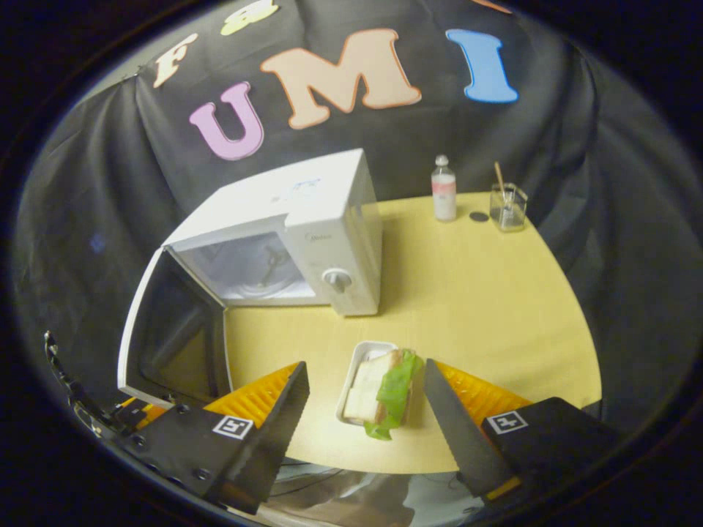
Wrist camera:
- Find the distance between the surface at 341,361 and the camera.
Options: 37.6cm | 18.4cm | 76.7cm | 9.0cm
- 37.6cm
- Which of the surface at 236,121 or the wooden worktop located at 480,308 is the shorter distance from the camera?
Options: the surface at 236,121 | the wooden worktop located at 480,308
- the wooden worktop located at 480,308
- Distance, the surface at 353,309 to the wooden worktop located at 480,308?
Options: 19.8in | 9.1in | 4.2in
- 9.1in
